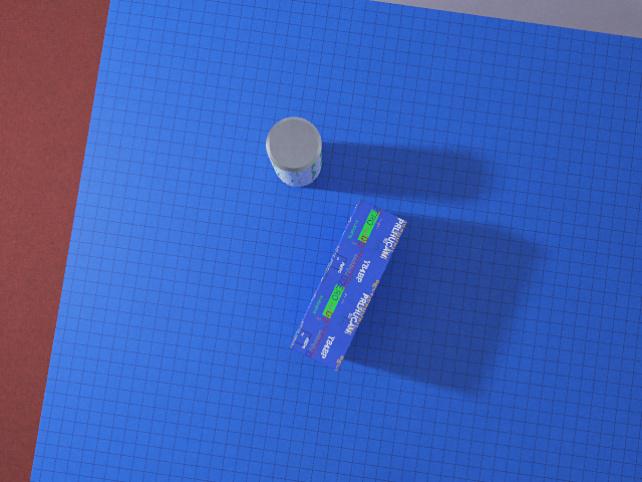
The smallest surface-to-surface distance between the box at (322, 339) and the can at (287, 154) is 6.8cm.
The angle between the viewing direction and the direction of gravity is 3 degrees.
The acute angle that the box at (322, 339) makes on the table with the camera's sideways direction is 65 degrees.
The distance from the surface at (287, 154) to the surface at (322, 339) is 22.4cm.
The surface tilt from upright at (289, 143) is 90 degrees.
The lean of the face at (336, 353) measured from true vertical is 90 degrees.
